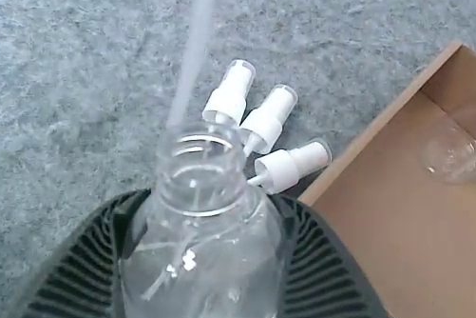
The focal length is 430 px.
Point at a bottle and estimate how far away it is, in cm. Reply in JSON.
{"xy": [201, 274], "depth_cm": 10.8}
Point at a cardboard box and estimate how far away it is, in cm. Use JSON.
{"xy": [438, 248], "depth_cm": 26.0}
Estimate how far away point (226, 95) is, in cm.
25.6
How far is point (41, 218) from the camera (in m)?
0.234
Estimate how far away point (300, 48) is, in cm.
30.1
